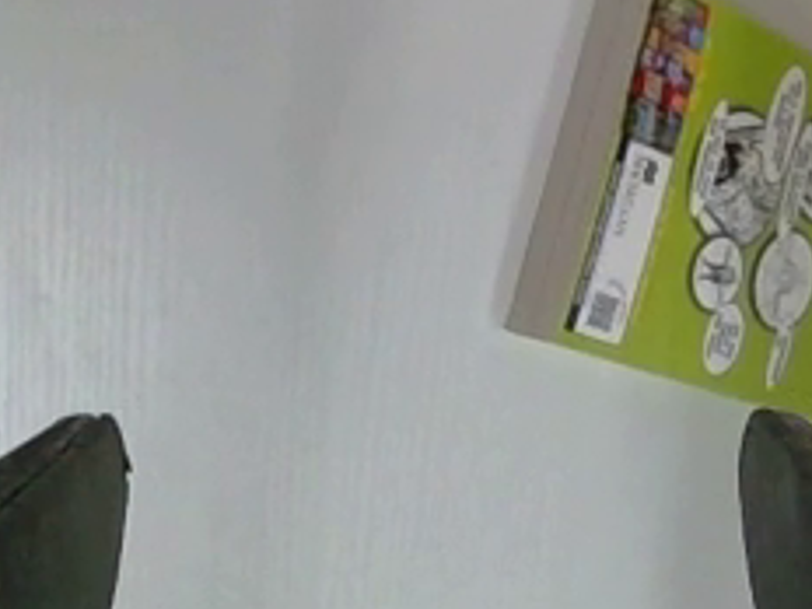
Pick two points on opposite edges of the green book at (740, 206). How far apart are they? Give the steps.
Physical size ≈ 12.7 cm
Endpoints: (688, 380), (789, 44)
Size in pixels = sqrt((789 - 688)^2 + (380 - 44)^2) = 351 px
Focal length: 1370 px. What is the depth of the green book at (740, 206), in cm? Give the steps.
Distance from the camera = focal length * physical size / size in pixels = 1370 * 12.7 / 351 = 49.6 cm
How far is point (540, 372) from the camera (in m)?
0.48
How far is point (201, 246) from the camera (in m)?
0.39
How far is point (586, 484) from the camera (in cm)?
49.7
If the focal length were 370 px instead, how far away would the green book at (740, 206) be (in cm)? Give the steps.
Distance from the camera = focal length * physical size / size in pixels = 370 * 12.7 / 351 = 13.4 cm
